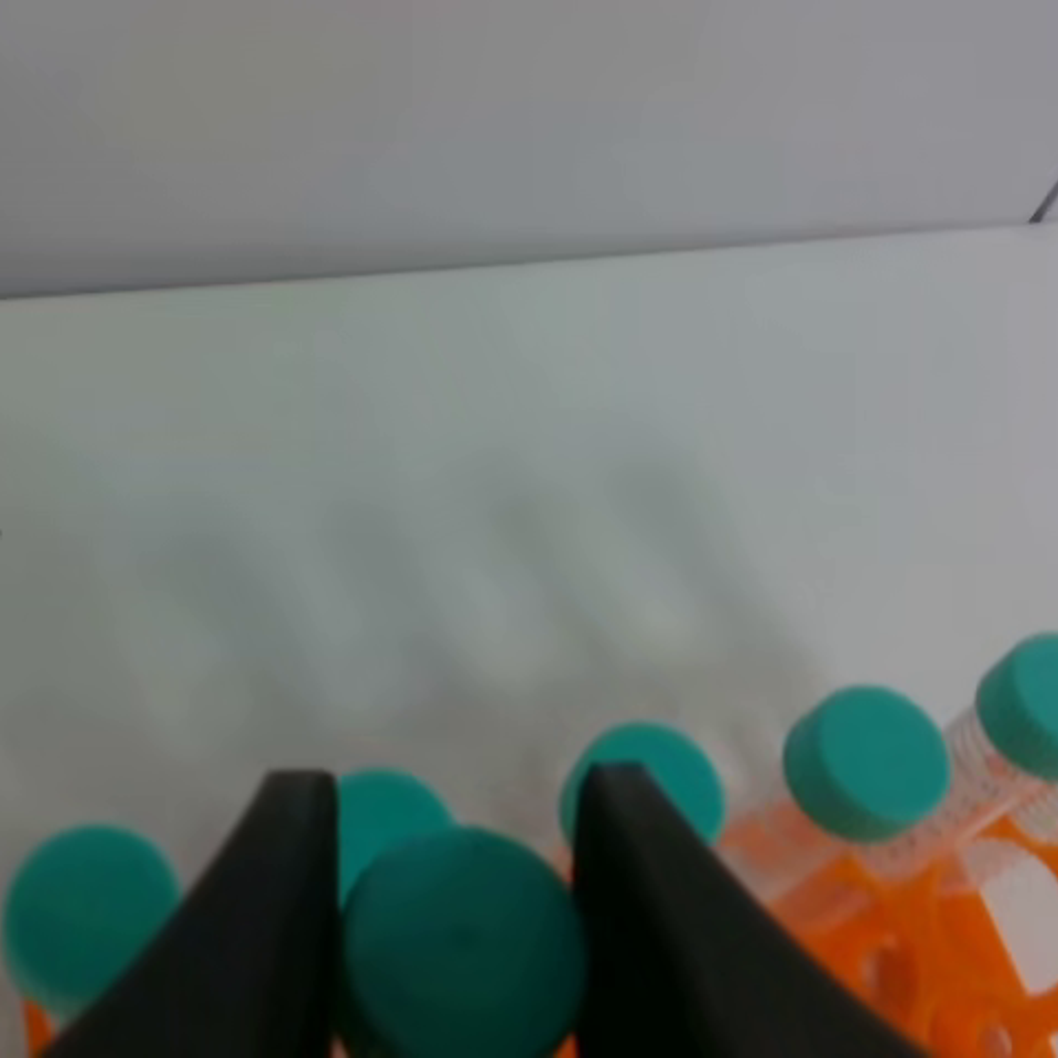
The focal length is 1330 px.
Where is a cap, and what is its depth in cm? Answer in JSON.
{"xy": [1045, 704], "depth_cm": 19.4}
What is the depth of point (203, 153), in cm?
31.4
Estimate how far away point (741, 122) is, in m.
0.350
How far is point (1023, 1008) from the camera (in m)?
0.242
